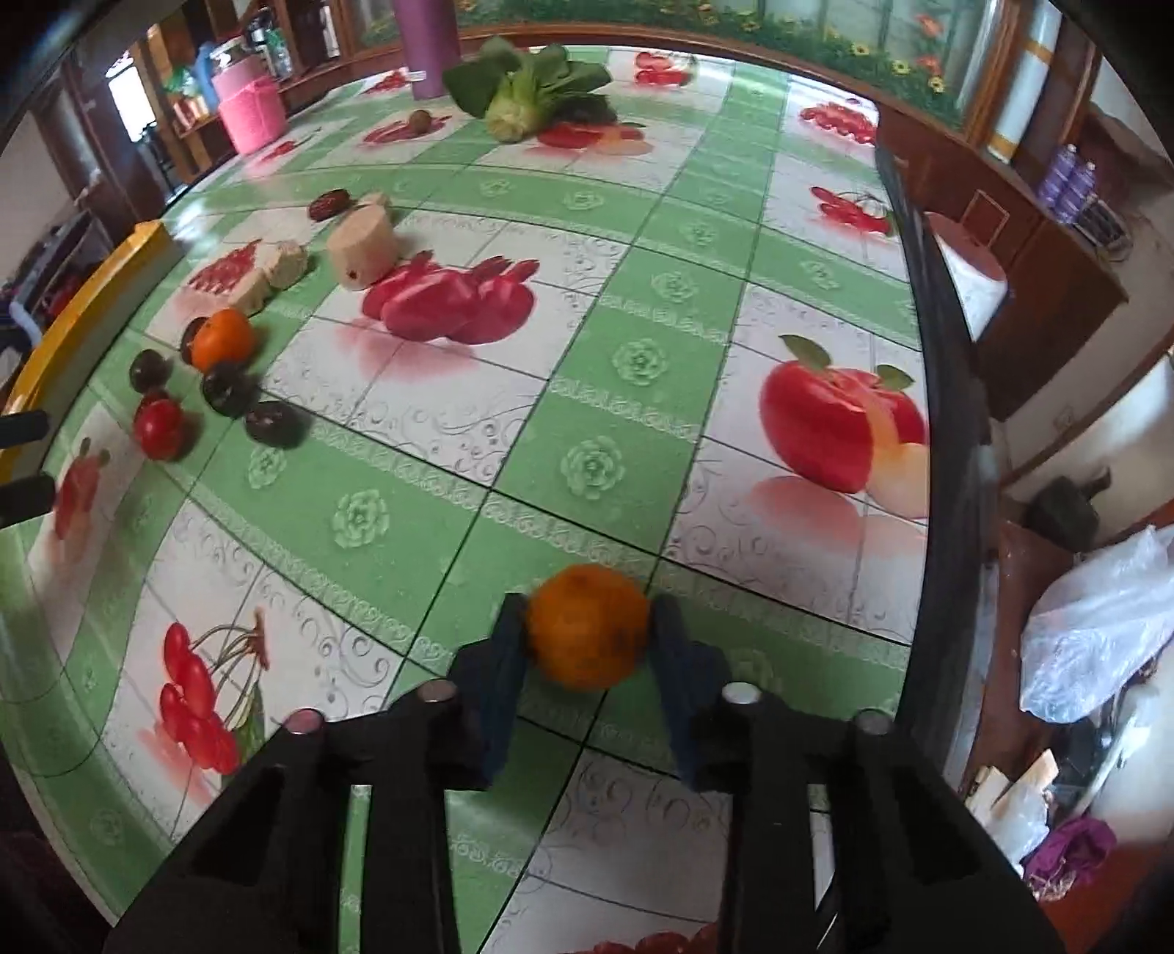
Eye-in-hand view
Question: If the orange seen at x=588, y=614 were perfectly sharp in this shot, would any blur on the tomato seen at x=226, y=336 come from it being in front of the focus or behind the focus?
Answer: Behind the focus.

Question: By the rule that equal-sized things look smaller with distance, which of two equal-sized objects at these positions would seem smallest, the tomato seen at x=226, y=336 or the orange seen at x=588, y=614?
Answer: The tomato.

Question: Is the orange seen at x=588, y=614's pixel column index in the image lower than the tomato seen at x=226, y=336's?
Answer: No.

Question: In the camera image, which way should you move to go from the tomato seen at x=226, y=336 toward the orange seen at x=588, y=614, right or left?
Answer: Right.

